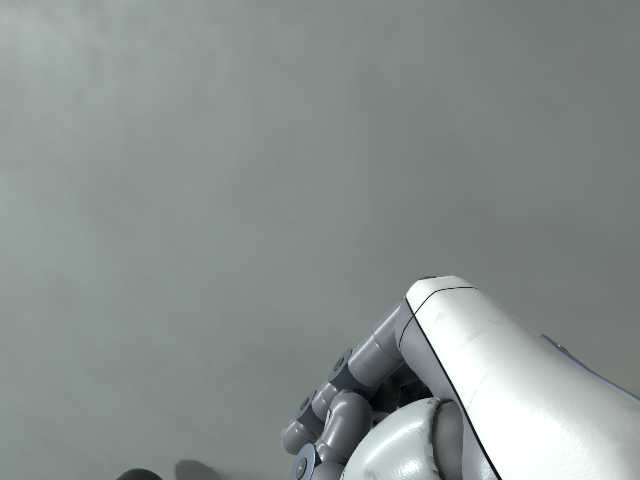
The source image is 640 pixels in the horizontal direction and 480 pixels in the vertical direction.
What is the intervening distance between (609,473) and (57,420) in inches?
35.38

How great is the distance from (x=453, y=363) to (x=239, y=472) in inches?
28.06

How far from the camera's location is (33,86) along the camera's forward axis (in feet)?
1.622

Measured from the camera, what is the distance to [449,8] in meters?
0.377

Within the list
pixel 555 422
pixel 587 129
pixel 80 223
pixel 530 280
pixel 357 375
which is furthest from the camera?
pixel 80 223

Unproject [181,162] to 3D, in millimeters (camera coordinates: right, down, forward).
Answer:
(-166, -93, 493)

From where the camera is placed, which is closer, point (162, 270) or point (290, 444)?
point (290, 444)

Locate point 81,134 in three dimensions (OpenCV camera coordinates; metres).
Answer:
(-0.294, -0.130, 0.506)

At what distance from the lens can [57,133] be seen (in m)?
0.512

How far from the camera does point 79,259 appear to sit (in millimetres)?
583

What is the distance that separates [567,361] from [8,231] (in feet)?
2.329

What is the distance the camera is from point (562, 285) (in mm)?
454

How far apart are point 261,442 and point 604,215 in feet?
1.855

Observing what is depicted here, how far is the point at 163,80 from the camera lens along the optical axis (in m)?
0.459

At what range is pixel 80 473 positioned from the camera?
30.99 inches

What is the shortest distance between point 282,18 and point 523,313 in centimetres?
41.6

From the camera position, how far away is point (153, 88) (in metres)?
0.464

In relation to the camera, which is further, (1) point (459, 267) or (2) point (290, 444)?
(1) point (459, 267)

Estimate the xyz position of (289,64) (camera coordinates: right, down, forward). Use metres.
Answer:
(-0.032, -0.181, 0.425)

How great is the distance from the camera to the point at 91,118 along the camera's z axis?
1.623ft

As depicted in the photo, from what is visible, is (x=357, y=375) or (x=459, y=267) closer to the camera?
(x=357, y=375)

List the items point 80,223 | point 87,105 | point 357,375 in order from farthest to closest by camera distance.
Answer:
point 80,223, point 87,105, point 357,375

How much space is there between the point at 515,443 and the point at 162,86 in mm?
489
